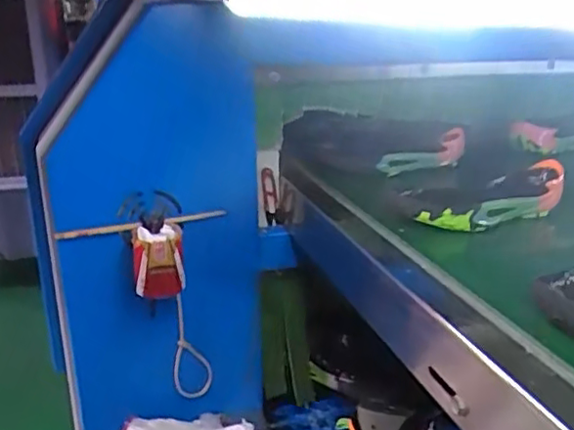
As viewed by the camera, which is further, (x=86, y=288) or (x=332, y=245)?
(x=86, y=288)

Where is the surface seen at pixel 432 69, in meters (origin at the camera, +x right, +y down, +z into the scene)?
(0.233, -0.233, 0.991)

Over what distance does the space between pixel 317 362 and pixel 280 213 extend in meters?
0.284

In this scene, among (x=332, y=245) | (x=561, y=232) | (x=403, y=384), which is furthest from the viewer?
(x=561, y=232)

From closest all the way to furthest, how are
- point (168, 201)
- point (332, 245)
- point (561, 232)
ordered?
1. point (332, 245)
2. point (168, 201)
3. point (561, 232)

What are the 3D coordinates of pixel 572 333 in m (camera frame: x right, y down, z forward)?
(0.227, 0.095, 0.488)

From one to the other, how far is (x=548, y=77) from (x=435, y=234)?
0.500m

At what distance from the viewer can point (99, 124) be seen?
1083 millimetres

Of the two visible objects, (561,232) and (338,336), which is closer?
(338,336)

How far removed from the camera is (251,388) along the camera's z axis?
101.6 centimetres

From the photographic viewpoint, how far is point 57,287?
36.15 inches

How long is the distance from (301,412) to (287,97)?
50.7 centimetres

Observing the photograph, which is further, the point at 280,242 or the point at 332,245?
the point at 280,242

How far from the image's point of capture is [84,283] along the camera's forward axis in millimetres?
908

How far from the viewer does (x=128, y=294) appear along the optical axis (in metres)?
0.913

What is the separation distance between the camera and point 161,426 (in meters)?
0.921

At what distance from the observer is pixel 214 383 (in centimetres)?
99.0

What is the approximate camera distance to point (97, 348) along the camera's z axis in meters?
0.940

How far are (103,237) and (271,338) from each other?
0.314m

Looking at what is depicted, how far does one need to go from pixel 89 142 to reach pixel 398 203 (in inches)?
23.90

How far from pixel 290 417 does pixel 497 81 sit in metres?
0.661

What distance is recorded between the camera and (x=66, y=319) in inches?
36.35

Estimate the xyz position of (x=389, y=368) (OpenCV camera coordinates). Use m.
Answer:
(0.163, 0.244, 0.983)
